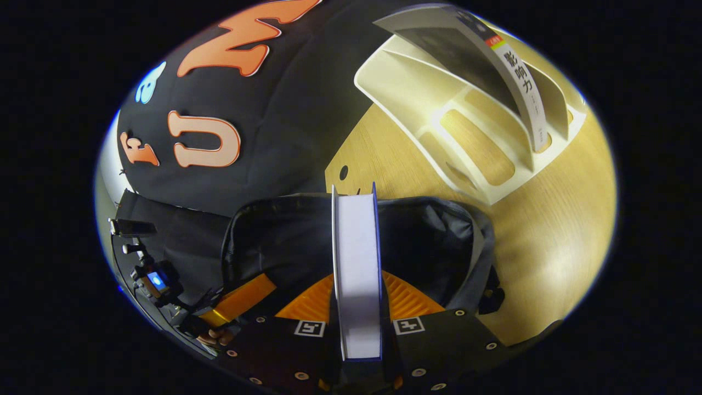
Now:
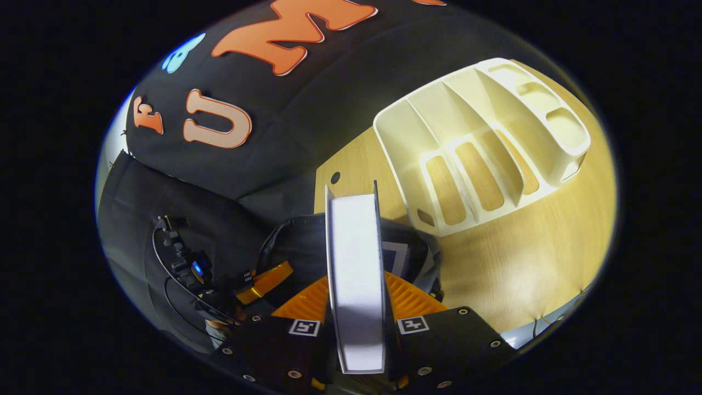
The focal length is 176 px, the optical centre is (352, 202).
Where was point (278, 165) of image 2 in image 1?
[282, 174]
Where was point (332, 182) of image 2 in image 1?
[341, 178]
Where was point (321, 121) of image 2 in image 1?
[310, 114]
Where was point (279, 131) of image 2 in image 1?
[270, 135]
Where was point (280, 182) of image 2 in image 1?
[291, 193]
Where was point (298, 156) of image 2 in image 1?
[300, 158]
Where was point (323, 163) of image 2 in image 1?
[331, 161]
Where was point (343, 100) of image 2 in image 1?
[326, 85]
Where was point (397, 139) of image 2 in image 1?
[393, 96]
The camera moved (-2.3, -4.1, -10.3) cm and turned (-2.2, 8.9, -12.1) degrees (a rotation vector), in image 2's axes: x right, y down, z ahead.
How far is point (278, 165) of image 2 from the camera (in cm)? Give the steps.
Same point in image 1: (282, 174)
Lens distortion: too large to triangulate
Estimated depth ≈ 74.7 cm
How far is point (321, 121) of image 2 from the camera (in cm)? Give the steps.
Same point in image 1: (310, 114)
Lens distortion: too large to triangulate
Estimated depth ≈ 55.4 cm
